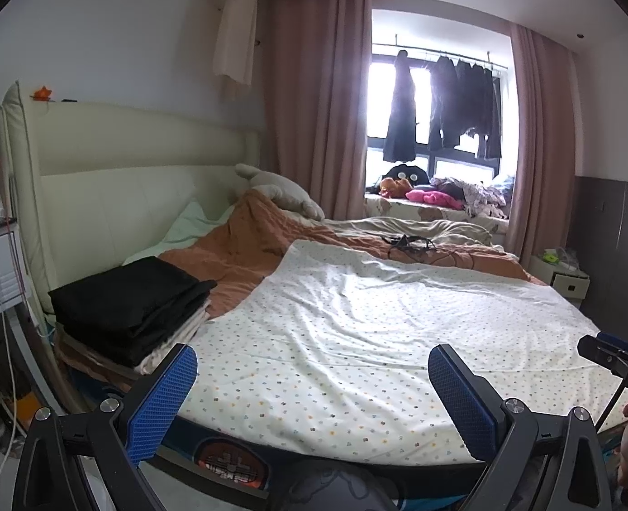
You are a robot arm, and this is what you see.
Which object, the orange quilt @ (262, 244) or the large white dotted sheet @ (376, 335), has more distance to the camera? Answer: orange quilt
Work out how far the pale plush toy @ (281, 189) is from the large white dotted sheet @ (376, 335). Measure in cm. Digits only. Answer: 96.6
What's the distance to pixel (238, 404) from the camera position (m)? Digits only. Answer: 0.394
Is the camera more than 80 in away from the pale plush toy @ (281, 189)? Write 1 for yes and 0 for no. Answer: 0
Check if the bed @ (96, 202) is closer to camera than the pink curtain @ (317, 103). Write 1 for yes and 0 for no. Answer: 1
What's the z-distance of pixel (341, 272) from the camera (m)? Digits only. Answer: 1.048
